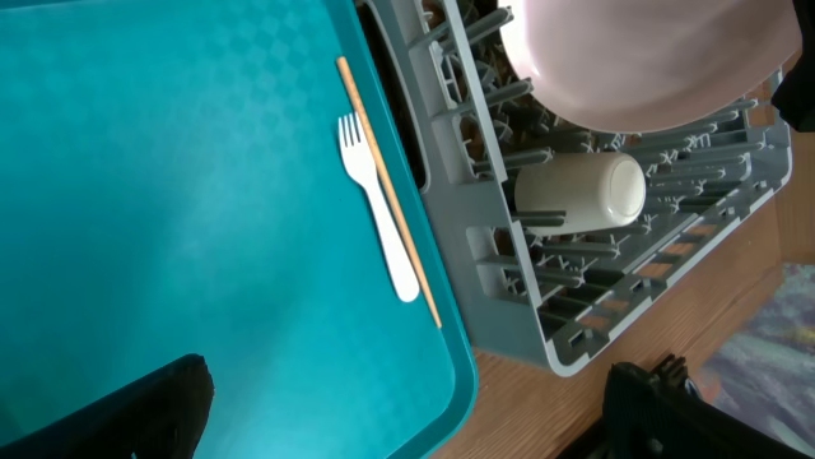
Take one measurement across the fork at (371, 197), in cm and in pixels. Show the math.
Actual size ≈ 16.0 cm
Edge pixels: (342, 116), (408, 301)
Apparent size = √((408 - 342)² + (301 - 116)²) = 196 px
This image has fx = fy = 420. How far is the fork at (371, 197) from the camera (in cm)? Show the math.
Distance = focal length × actual size / apparent size = 420 × 16.0 / 196 = 34.3 cm
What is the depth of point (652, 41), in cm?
28.3
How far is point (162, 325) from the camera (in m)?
0.265
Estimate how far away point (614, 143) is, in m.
0.461
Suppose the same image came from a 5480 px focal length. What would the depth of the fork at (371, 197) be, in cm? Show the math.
Distance = focal length × actual size / apparent size = 5480 × 16.0 / 196 = 447.3 cm
